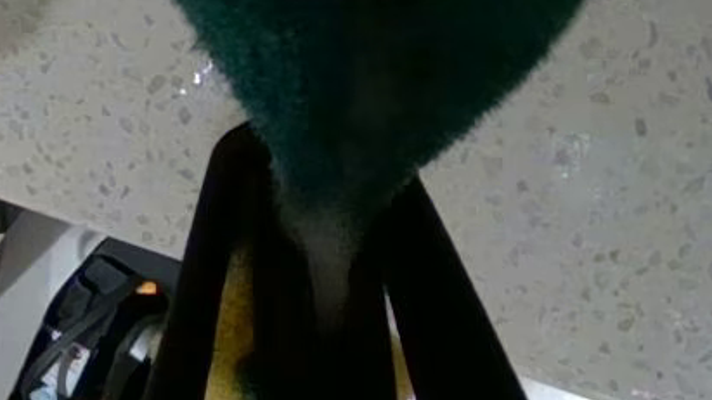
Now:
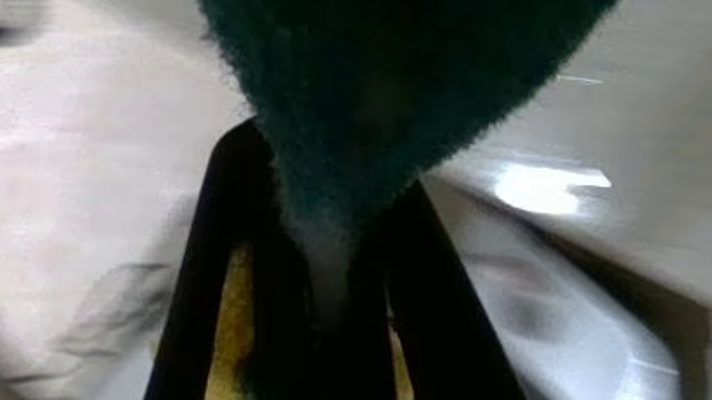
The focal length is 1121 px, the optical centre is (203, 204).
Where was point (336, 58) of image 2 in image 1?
on the gripper
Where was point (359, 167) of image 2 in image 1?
on the gripper
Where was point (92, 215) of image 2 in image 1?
out of view
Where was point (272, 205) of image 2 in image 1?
on the gripper
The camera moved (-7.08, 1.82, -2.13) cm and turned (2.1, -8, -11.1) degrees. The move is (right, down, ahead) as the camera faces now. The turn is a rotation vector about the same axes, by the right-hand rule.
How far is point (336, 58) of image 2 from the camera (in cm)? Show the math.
Same point in image 1: it moves with the camera, so can't triangulate
Depth ≈ 9.4 cm
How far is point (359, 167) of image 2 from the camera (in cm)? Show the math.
Same point in image 1: it moves with the camera, so can't triangulate
Depth ≈ 9.8 cm
